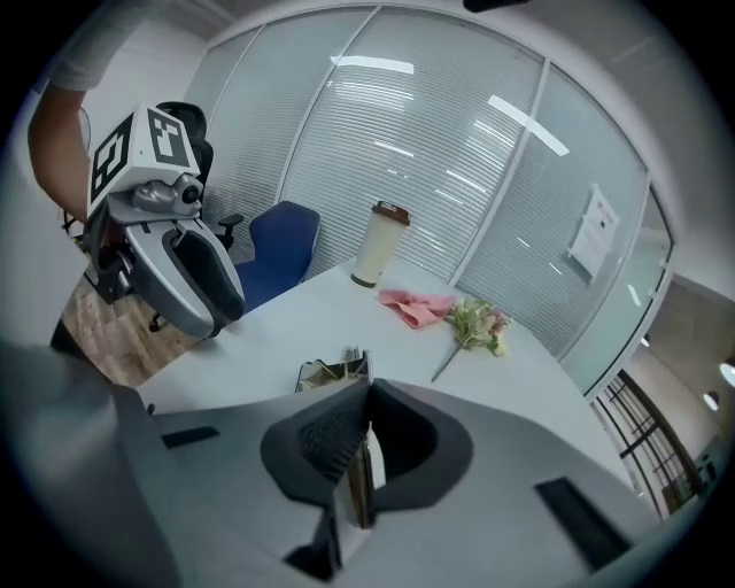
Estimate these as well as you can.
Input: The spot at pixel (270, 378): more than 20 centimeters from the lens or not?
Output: No.
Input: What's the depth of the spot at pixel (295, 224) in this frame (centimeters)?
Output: 84.1
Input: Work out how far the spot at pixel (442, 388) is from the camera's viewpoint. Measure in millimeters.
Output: 211
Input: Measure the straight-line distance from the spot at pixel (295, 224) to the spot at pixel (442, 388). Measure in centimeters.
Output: 94.2
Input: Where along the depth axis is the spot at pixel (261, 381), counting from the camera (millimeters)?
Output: 132
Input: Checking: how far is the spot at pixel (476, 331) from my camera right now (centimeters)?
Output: 31.1
